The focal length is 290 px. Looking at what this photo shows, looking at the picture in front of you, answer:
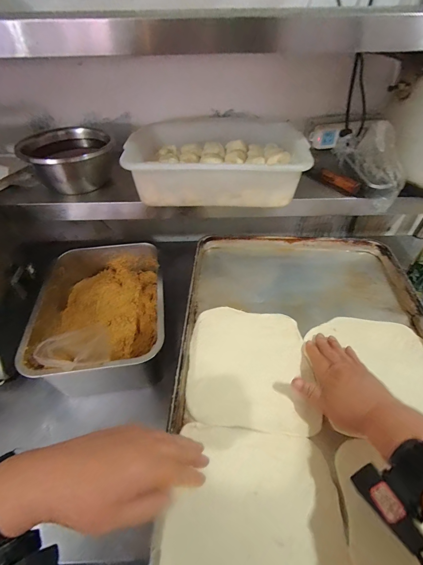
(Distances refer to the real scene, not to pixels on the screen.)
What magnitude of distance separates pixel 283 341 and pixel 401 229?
0.841m

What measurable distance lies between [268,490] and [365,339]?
0.280 metres

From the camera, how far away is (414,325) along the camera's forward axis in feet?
1.590

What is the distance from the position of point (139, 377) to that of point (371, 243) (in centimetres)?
58.1

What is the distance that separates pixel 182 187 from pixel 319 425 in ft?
1.454

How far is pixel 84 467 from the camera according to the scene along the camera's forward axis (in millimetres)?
232

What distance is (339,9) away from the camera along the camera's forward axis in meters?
0.589

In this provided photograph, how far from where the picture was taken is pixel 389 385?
41.7 centimetres

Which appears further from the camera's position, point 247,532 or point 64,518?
point 247,532

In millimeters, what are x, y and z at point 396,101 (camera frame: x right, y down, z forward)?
(359, -349, 552)

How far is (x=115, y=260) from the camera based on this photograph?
0.756 m

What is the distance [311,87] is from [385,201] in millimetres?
358

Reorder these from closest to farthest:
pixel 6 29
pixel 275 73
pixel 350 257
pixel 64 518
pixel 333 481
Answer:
pixel 64 518, pixel 333 481, pixel 6 29, pixel 350 257, pixel 275 73

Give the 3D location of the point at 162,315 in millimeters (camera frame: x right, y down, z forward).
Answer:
(-99, 66, 579)

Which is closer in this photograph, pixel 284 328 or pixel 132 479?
pixel 132 479

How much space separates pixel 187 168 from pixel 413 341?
0.474 meters

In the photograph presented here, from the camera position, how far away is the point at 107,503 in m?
0.221

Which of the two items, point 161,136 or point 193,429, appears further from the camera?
point 161,136

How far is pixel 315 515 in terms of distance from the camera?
1.027 feet

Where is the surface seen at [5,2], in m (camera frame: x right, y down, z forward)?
(-0.504, -0.686, 0.700)

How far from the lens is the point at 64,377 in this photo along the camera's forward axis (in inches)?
23.33

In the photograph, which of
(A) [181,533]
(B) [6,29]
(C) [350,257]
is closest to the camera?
(A) [181,533]

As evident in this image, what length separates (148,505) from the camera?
0.772 ft
